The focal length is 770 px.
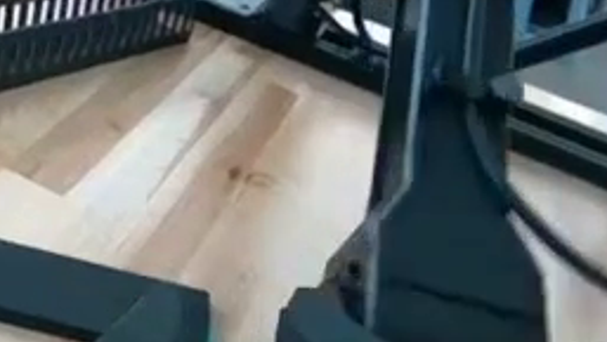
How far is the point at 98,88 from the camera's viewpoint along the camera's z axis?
56.8cm

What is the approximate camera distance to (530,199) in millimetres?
657

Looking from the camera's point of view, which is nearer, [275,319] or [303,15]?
[275,319]

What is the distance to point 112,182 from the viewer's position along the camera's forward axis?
0.479 m

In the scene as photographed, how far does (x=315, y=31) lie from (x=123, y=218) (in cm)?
34.5

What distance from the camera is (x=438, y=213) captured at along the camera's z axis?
0.928 ft

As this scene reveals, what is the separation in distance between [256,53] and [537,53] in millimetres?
235

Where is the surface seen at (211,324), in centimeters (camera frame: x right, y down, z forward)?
(-5.0, 8.2, 40.8)

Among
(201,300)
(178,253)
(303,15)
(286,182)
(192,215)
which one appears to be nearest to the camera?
(201,300)

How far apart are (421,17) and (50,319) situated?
21.8 centimetres

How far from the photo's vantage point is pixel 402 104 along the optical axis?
31.2 cm

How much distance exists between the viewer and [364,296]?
0.259 meters

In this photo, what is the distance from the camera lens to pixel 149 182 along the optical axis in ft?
1.619

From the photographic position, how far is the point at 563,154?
0.721 m

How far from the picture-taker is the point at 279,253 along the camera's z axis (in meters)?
0.480

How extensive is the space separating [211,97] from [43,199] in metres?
0.209

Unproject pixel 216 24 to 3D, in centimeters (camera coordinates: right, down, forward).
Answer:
(-8.5, -13.9, 73.3)

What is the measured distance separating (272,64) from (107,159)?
0.817 feet

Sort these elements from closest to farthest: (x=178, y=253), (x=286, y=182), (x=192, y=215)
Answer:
(x=178, y=253) < (x=192, y=215) < (x=286, y=182)

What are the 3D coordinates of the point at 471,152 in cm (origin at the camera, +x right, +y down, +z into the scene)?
(6.0, -0.7, 30.3)

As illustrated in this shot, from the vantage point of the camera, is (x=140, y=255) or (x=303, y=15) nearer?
(x=140, y=255)

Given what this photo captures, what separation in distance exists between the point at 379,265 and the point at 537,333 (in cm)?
5.7

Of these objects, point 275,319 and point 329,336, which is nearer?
point 329,336
